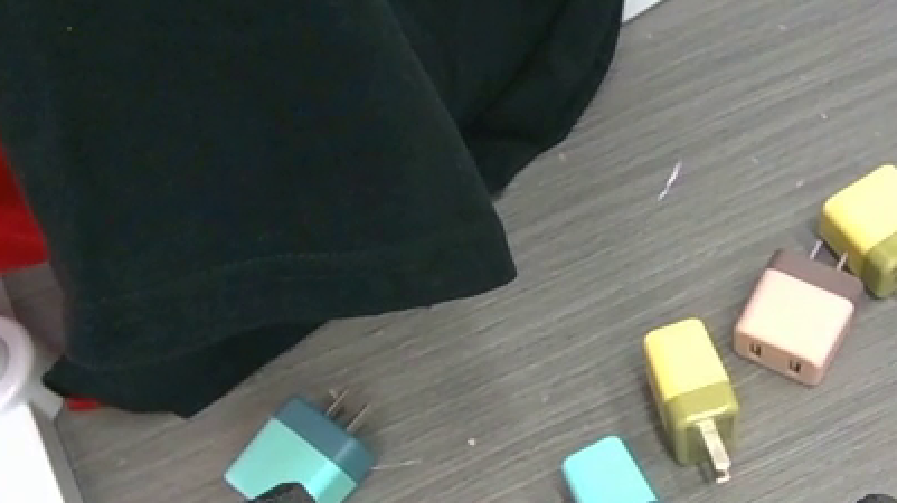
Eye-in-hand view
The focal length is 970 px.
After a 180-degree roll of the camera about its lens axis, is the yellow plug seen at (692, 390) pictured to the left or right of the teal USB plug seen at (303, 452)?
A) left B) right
A
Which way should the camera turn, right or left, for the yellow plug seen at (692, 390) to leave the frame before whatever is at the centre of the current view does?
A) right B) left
B
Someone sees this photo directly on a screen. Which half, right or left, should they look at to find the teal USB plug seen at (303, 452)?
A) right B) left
B
